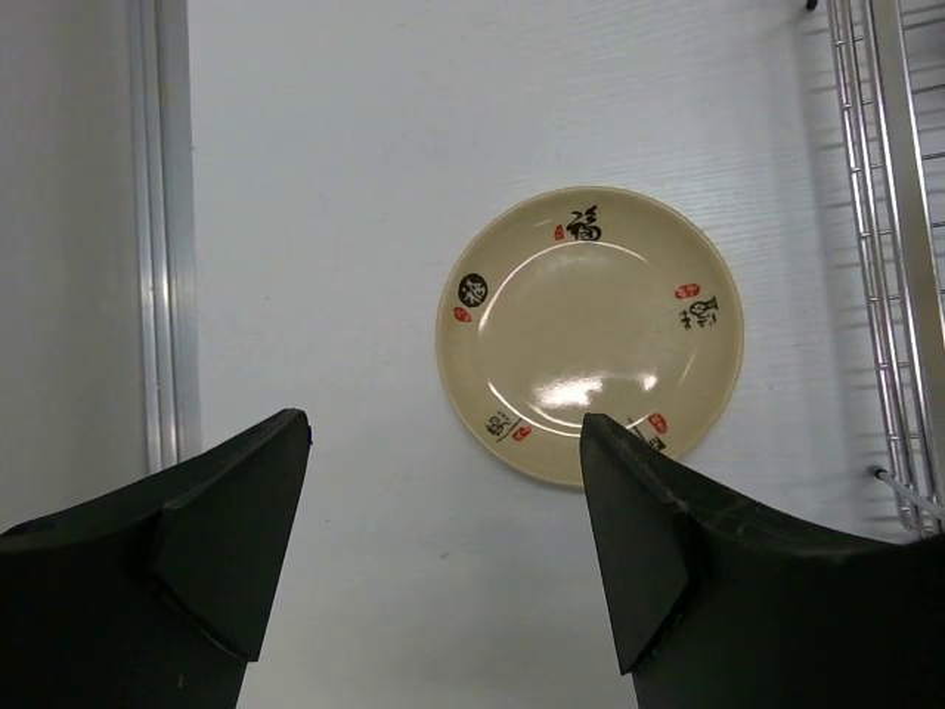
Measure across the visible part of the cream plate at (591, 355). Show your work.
Physical span ≈ 15.4 cm
Opposite edges: (440, 378), (735, 289)
Apparent span = √((735 - 440)² + (378 - 289)²) = 308 px
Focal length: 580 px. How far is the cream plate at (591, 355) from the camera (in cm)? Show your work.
Depth = focal length · physical span / apparent span = 580 · 15.4 / 308 = 29.0 cm
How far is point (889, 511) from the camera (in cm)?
26.7
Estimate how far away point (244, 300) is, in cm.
36.1
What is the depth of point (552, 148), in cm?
31.6
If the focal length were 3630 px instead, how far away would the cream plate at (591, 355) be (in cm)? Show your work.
Depth = focal length · physical span / apparent span = 3630 · 15.4 / 308 = 181.5 cm
